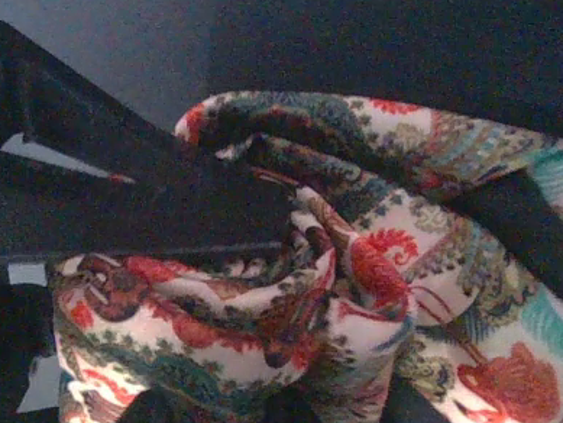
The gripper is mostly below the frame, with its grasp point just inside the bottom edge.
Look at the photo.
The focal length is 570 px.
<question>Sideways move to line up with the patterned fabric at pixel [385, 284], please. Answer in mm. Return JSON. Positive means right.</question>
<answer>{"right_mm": 25}</answer>
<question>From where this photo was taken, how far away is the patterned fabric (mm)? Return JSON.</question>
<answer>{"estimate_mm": 87}</answer>
